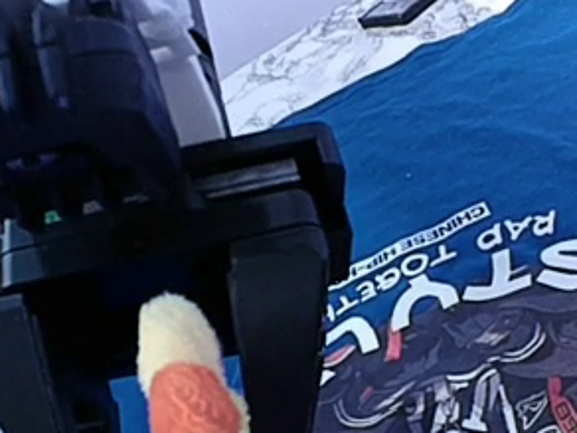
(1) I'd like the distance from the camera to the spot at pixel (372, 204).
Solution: 14.5 inches.
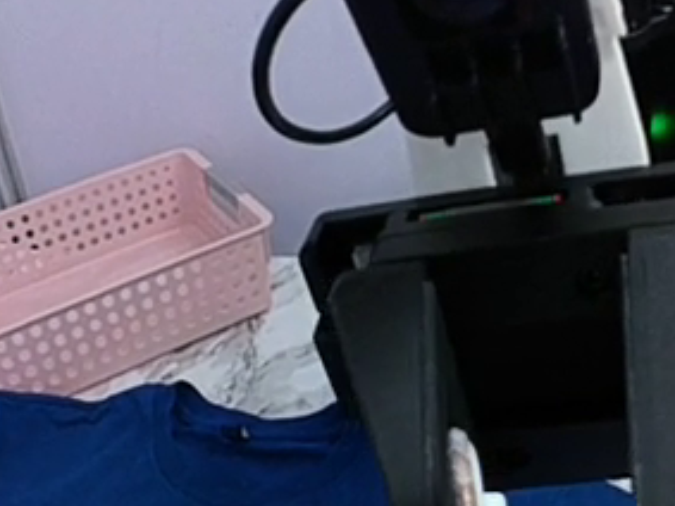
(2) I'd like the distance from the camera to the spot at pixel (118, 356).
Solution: 24.5 inches.
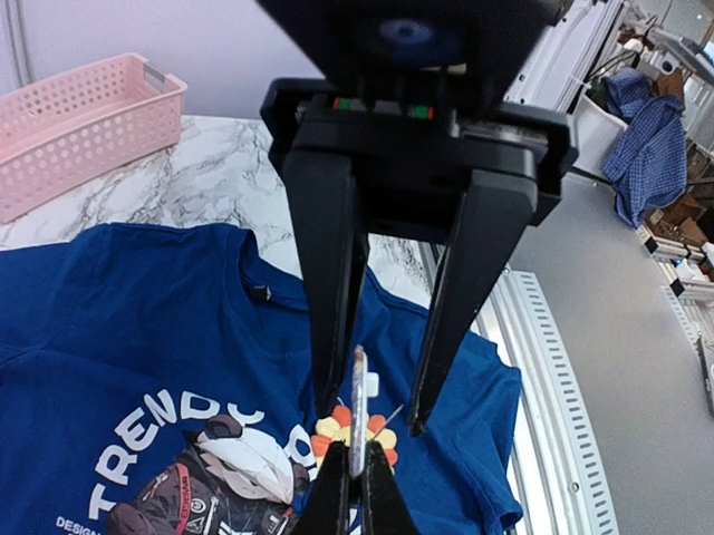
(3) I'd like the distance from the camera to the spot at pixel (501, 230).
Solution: 3.7 inches.
